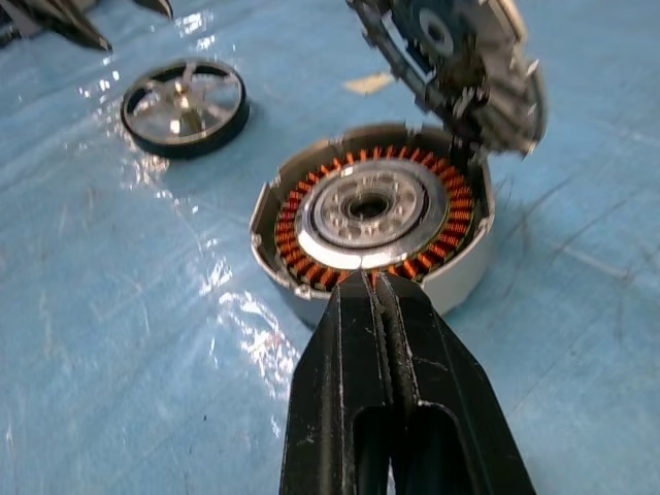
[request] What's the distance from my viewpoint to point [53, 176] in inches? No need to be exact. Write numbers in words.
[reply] Twelve inches
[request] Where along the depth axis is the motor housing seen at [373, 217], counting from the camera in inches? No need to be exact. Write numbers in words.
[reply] Six inches
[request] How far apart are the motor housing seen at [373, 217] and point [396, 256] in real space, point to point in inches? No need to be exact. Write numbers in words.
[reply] One inch
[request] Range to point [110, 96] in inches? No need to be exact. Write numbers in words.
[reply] Fifteen inches
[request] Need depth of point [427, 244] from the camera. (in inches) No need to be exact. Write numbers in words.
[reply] Six inches
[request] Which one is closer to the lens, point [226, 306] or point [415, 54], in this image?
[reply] Point [415, 54]
